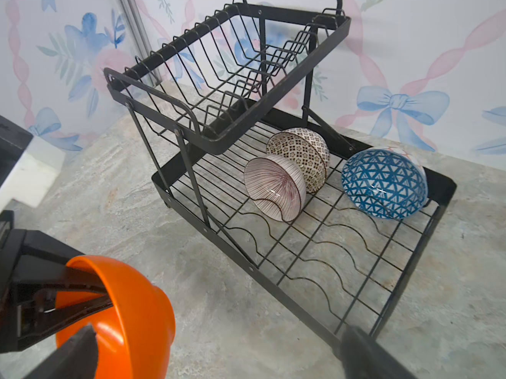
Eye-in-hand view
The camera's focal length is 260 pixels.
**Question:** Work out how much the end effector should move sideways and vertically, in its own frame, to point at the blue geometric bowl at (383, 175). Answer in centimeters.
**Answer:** Shift 27.7cm to the right and 7.8cm down.

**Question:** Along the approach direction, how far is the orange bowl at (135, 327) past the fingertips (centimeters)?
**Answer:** About 3.7cm, forward only.

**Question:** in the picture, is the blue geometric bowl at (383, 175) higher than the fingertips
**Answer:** Yes.

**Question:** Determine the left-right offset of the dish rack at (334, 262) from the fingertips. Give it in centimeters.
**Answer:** It comes to 18.2cm to the right.

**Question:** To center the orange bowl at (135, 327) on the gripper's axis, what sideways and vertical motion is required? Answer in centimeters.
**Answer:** Go 4.6cm to the left and 4.2cm down.

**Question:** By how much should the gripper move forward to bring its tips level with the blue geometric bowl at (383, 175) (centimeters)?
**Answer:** 32.7cm forward.

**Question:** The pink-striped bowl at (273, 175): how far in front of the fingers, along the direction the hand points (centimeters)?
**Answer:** 36.1cm ahead.

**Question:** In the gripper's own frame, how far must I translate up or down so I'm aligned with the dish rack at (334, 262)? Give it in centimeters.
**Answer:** The gripper should go 18.0cm down.

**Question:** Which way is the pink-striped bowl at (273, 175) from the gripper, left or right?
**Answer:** For the pink-striped bowl at (273, 175), it's right.

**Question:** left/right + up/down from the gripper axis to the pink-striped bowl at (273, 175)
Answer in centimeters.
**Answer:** Shift 10.2cm to the right and 9.2cm down.

